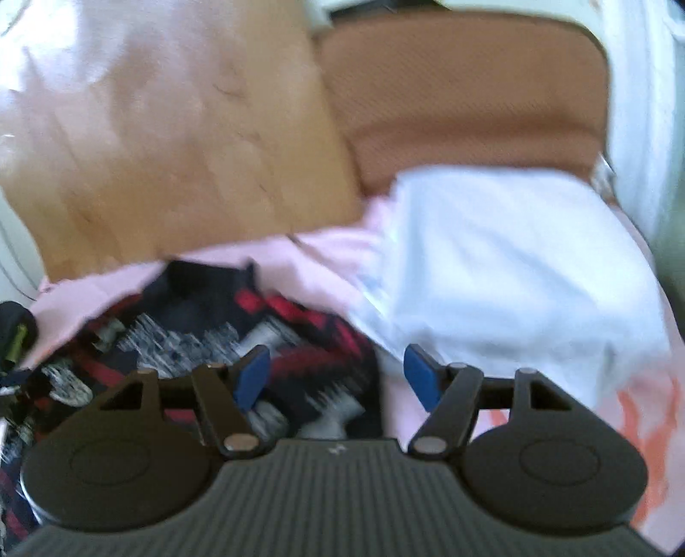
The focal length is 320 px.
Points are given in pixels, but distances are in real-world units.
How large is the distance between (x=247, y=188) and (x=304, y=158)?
63mm

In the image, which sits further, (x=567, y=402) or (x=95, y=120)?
(x=95, y=120)

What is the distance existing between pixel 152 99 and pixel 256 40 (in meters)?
0.125

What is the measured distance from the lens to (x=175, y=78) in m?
0.211

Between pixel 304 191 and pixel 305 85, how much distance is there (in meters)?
0.088

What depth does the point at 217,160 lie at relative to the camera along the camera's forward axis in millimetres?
255

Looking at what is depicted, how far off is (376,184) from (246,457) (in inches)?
8.80

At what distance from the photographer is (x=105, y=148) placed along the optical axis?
270 millimetres

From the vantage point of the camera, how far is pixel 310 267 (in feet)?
0.801

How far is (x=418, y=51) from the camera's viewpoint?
0.171m

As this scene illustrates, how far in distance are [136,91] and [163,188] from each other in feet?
0.371

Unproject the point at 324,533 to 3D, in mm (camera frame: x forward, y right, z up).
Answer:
(38, -3, -36)

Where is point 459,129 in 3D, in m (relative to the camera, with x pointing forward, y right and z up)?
(0.199, 0.082, 0.117)

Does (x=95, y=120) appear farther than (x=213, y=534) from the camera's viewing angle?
Yes

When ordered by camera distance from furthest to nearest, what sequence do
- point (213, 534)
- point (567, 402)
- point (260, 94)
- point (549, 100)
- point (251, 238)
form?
1. point (251, 238)
2. point (260, 94)
3. point (549, 100)
4. point (567, 402)
5. point (213, 534)

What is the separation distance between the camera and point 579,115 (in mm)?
163

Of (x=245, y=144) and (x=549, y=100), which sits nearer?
(x=549, y=100)

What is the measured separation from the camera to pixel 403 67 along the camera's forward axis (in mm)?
181

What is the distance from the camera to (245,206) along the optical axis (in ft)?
0.913

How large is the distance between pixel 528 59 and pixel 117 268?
0.543m

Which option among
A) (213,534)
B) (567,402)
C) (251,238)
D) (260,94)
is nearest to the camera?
(213,534)

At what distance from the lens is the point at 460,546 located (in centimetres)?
3.4

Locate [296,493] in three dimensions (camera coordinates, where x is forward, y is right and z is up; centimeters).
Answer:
(4.6, -0.8, -3.4)
